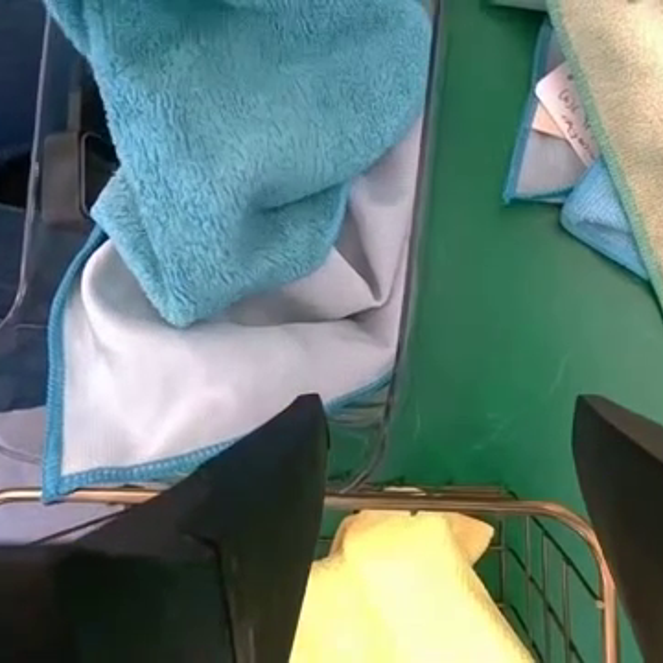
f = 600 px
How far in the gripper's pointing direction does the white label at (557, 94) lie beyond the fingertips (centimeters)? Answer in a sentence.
Along where the gripper points, the separation between its tips and the white label at (557, 94) is 20.6 cm.

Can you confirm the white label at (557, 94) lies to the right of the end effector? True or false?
True

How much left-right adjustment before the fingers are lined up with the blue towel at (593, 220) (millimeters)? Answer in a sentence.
To line the gripper up with the blue towel at (593, 220), it needs to move 80 mm to the right.

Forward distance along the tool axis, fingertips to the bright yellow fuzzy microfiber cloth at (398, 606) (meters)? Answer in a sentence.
In the gripper's forward direction, the gap from the tips to the bright yellow fuzzy microfiber cloth at (398, 606) measures 0.065 m.

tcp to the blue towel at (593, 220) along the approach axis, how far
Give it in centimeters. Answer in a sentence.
For the fingertips to be even with the blue towel at (593, 220), the arm must advance 17.8 cm.

